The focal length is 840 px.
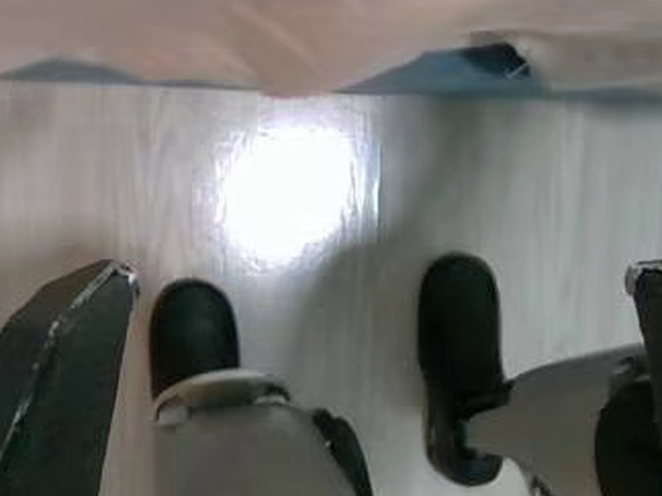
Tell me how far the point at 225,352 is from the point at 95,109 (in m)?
0.206

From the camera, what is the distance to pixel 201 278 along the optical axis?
2.105ft

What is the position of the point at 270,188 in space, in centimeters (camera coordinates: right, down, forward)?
(-4.7, -4.7, 64.4)

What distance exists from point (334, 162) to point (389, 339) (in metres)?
0.152

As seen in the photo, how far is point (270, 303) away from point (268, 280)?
0.018m

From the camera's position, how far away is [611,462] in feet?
1.177

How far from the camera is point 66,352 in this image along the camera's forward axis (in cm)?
8.8

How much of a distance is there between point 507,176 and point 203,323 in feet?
0.913

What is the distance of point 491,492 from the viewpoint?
708 millimetres

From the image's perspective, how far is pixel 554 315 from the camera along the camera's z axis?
0.707 meters

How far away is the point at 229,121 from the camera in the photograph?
0.633 meters

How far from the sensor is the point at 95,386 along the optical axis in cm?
9.7

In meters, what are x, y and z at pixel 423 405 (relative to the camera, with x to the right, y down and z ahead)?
(0.077, 0.129, 0.689)

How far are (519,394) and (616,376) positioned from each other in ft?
0.452

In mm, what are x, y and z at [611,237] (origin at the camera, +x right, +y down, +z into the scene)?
(243, -10, 712)

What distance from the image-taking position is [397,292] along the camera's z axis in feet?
2.213

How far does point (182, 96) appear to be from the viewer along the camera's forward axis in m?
0.624

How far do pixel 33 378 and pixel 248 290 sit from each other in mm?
571
